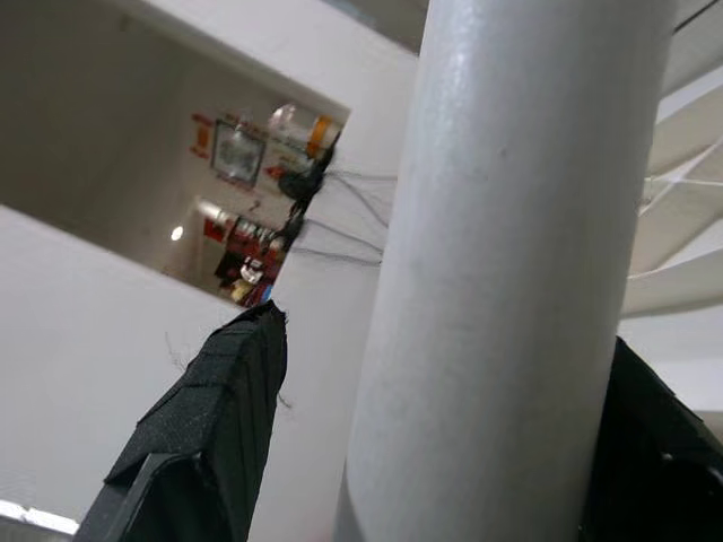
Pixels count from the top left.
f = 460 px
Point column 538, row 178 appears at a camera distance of 0.059 m.
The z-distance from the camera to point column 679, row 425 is 0.062 m.
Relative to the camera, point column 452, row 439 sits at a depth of 0.062 m.
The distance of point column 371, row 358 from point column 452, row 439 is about 0.018 m.
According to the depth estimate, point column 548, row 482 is 0.063 m from the camera.
